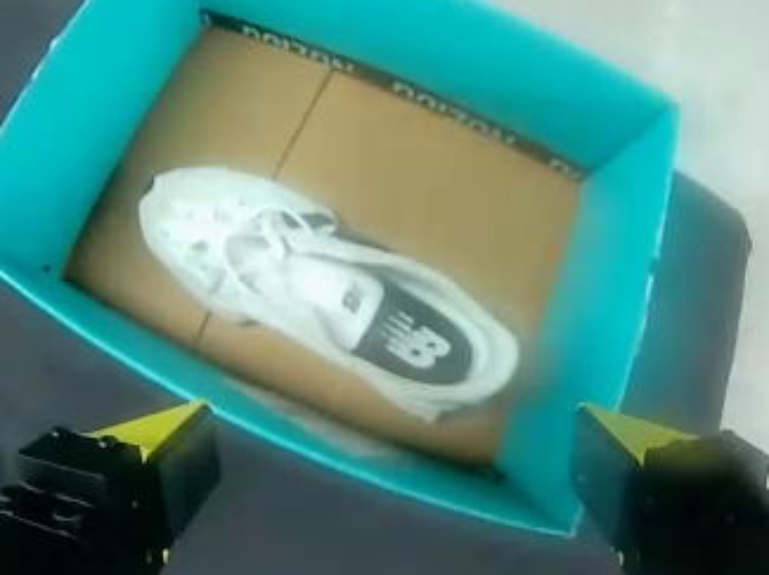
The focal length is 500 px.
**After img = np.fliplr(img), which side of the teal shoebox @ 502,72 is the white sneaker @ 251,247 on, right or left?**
right

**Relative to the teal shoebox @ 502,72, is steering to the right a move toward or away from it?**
toward

